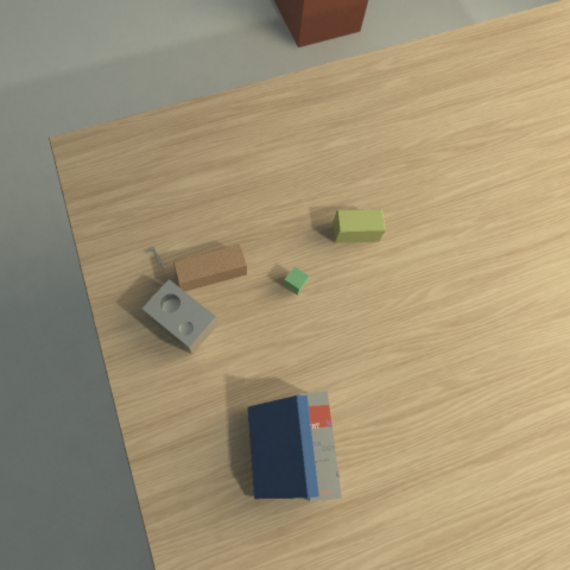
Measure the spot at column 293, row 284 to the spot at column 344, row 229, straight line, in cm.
11

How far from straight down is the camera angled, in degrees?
22

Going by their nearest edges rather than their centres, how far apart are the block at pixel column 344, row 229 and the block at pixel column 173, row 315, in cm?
21

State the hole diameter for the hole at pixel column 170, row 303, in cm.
3

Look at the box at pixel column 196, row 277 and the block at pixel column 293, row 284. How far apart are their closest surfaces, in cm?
5

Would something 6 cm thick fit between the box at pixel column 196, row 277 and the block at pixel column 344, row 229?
yes

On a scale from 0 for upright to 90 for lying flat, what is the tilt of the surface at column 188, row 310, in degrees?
90

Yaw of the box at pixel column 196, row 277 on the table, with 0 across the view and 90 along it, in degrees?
18

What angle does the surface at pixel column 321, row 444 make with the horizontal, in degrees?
0

